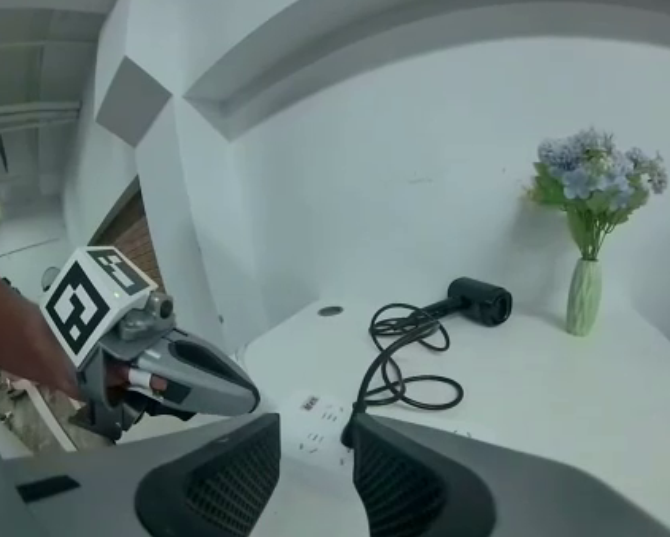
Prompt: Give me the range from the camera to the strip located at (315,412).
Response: The strip located at (315,412) sits about 8.8 in away.

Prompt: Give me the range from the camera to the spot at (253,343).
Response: The spot at (253,343) sits about 19.3 in away.

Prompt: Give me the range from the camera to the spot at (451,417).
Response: The spot at (451,417) sits about 8.8 in away.

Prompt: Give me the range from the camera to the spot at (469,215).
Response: The spot at (469,215) sits about 19.5 in away.

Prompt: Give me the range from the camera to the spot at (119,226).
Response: The spot at (119,226) sits about 68.3 in away.

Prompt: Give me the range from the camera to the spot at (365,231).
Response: The spot at (365,231) sits about 24.7 in away.

